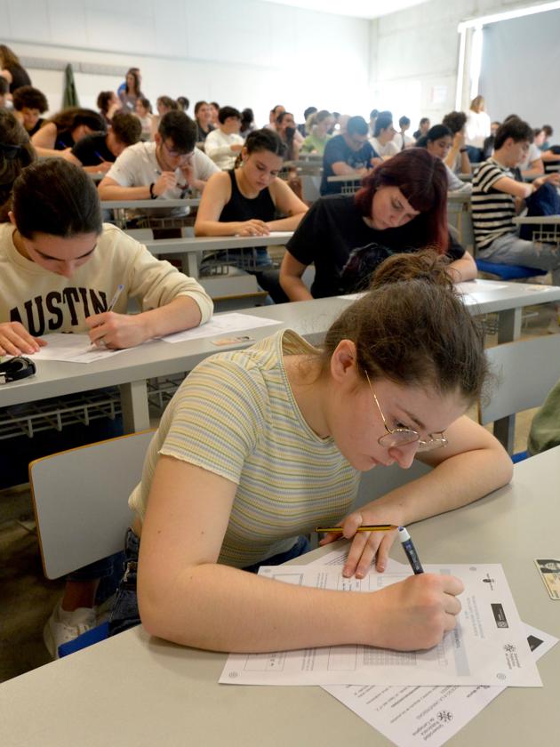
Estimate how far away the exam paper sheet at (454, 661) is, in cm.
63.1
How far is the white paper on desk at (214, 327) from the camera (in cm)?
168.0
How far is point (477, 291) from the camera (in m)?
2.172
